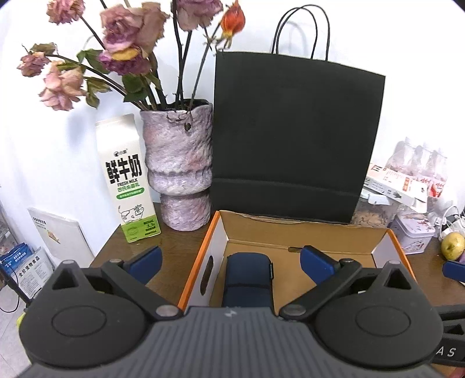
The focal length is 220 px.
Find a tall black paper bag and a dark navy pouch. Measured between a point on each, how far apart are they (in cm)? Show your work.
Tall black paper bag: at (293, 137), depth ≈ 29.8 cm
Dark navy pouch: at (248, 276), depth ≈ 29.4 cm
Difference in the image plane ≈ 21.1 cm
Depth difference = 29.8 - 29.4 = 0.4 cm
Total distance = sqrt(difference in the image plane^2 + depth difference^2) = sqrt(21.1^2 + 0.4^2) = 21.1 cm
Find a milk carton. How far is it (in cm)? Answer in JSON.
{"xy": [128, 180], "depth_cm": 33.0}
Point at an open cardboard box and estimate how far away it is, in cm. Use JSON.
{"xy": [308, 234], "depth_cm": 35.9}
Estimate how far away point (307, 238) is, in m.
0.365
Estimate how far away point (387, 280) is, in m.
0.069
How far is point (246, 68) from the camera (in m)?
0.262
